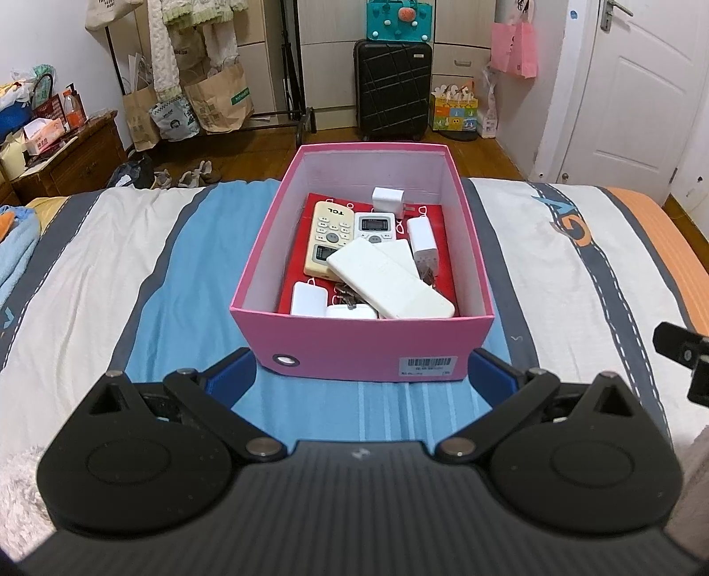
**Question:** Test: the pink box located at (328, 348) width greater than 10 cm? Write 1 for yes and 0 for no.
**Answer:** 1

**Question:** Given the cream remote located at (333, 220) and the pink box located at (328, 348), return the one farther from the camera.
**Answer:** the cream remote

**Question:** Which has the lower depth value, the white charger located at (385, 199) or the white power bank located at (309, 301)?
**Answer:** the white power bank

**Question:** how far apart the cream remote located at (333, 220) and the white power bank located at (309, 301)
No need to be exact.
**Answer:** 13 cm

